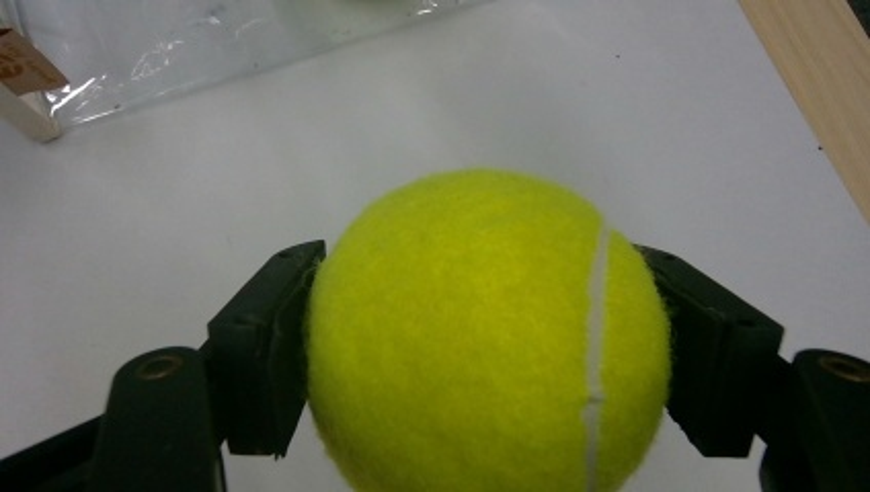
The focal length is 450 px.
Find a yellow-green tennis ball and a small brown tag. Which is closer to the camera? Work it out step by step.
Yellow-green tennis ball: pixel (491, 367), depth: about 5.9 cm
Small brown tag: pixel (27, 72), depth: about 16.3 cm
Depths: 5.9 < 16.3
Closer to the camera: yellow-green tennis ball
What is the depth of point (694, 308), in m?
0.075
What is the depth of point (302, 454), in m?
0.182
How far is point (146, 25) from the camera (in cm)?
21.1
